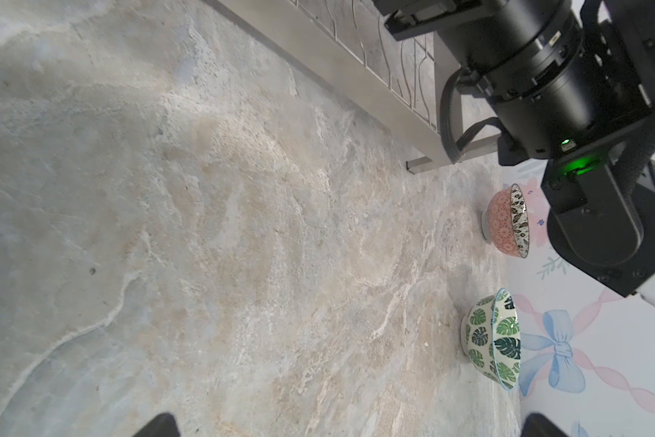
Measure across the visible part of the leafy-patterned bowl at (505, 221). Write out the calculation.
Physical span: about 9.9 cm
Edge pixels: (501, 190), (511, 255)
Span in pixels = sqrt((511 - 501)^2 + (255 - 190)^2) = 66 px
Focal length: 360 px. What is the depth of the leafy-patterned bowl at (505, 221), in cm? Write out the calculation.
Distance = focal length * physical span / span in pixels = 360 * 9.9 / 66 = 54.0 cm
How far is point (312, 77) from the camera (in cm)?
30.3
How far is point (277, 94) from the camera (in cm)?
26.9
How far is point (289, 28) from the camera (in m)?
0.21
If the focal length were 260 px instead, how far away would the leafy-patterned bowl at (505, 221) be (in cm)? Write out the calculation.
Distance = focal length * physical span / span in pixels = 260 * 9.9 / 66 = 39.0 cm
